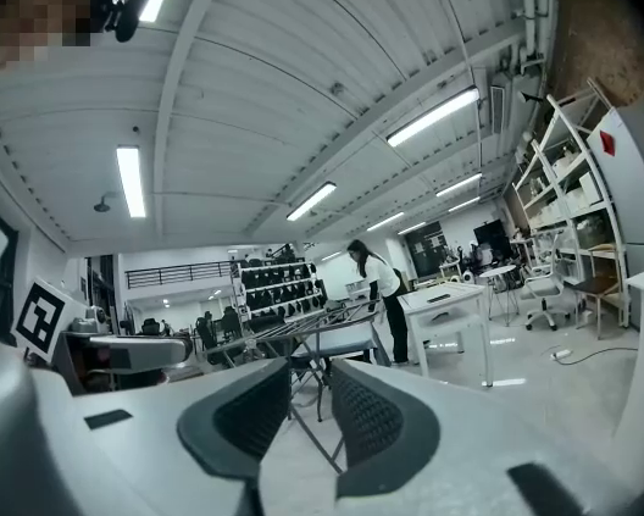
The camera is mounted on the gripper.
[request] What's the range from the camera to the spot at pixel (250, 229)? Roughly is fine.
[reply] 4.1 metres
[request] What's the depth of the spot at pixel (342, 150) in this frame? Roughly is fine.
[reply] 2.3 metres
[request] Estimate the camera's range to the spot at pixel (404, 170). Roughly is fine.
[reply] 3.5 metres
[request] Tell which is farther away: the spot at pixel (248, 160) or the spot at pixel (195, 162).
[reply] the spot at pixel (248, 160)
